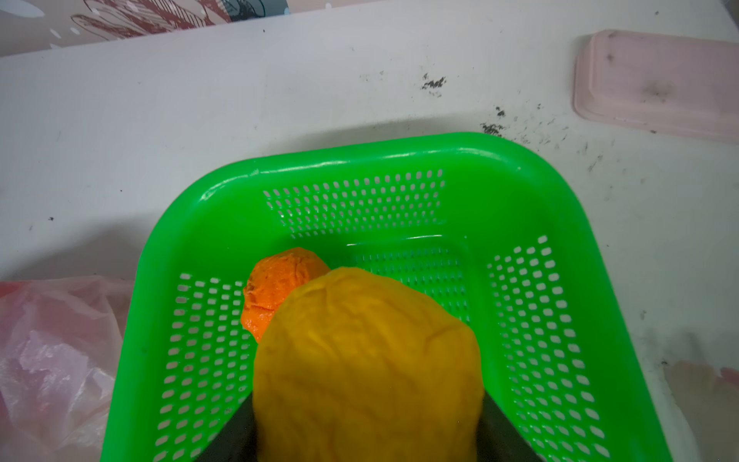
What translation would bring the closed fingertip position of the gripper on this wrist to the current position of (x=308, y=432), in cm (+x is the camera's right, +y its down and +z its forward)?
(-1.2, -0.9, -3.9)

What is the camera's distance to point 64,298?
7.18 inches

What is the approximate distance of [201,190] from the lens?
17.5cm

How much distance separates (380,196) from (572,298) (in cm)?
13.1

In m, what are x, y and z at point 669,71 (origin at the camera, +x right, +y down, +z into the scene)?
(0.281, -0.136, 0.241)

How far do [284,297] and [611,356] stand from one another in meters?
0.181

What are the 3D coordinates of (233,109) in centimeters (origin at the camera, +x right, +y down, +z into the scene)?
(-16.6, -13.5, 31.9)

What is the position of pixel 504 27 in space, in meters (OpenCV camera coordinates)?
(0.166, -0.228, 0.315)

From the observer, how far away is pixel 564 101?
10.93 inches

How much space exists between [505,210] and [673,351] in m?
0.180

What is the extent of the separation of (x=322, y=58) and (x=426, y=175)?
245 mm

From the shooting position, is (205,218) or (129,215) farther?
(129,215)

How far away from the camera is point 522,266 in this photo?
180 mm

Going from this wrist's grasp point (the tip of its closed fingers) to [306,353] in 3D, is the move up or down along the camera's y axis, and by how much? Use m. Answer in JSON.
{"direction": "up", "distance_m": 0.022}

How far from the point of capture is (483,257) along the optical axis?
0.720ft

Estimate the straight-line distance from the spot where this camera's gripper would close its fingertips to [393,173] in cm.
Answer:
11.9

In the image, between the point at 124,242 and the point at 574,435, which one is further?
the point at 124,242

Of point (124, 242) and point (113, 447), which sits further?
point (124, 242)

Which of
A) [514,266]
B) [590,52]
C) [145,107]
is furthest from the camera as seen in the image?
[145,107]

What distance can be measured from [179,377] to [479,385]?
0.184m

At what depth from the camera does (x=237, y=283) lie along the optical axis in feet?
0.708

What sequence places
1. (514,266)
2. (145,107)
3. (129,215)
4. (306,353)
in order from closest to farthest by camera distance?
1. (306,353)
2. (514,266)
3. (129,215)
4. (145,107)

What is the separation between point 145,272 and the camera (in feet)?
0.523

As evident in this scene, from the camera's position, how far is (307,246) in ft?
0.815

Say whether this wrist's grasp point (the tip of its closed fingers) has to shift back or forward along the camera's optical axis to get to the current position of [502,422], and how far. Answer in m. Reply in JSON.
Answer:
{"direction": "back", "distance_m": 0.034}

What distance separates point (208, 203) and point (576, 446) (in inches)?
10.32

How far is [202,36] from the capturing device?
36.2 centimetres
